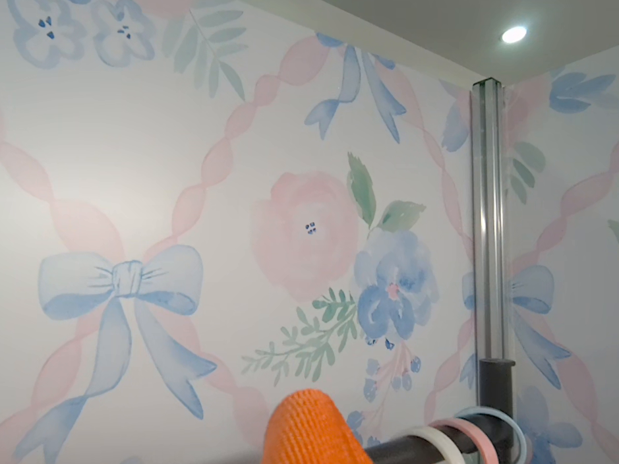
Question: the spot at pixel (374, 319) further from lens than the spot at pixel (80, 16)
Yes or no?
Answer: yes

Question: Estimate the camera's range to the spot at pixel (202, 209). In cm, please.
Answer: around 41.7 centimetres

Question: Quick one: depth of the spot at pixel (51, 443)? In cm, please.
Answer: around 31.9 centimetres

